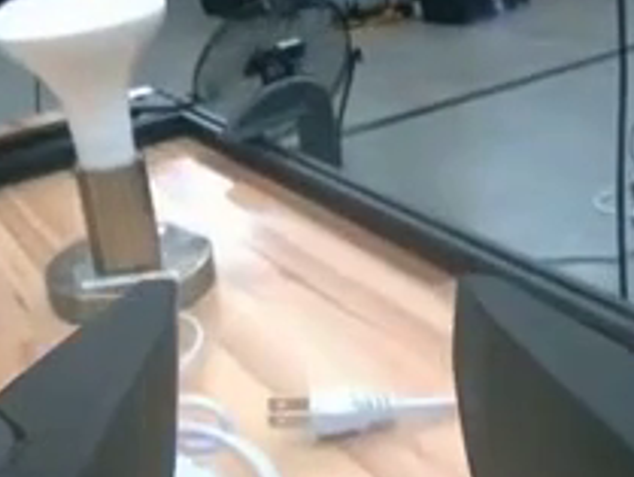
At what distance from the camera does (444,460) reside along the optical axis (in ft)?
1.334

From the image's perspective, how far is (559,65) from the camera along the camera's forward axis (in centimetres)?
387.0

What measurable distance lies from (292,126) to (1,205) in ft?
0.759

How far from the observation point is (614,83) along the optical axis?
360.4 cm

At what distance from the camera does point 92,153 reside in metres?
0.525

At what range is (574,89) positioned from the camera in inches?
140.85

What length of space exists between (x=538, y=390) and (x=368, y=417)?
34.1 centimetres

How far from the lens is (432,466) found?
0.403 m

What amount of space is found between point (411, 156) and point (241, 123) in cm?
244.1

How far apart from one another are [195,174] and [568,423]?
0.664 meters

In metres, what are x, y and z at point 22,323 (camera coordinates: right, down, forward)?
(-0.165, 0.047, 0.543)

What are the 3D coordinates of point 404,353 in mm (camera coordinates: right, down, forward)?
(40, 54, 480)

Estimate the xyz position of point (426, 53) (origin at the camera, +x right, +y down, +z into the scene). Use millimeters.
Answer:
(460, -802, 4242)

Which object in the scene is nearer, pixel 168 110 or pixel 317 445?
pixel 317 445

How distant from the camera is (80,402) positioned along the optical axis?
0.240 ft

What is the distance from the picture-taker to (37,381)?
0.076 metres

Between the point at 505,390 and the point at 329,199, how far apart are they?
559 mm

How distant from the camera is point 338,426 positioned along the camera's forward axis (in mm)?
420

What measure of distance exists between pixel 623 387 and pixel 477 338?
0.072 feet
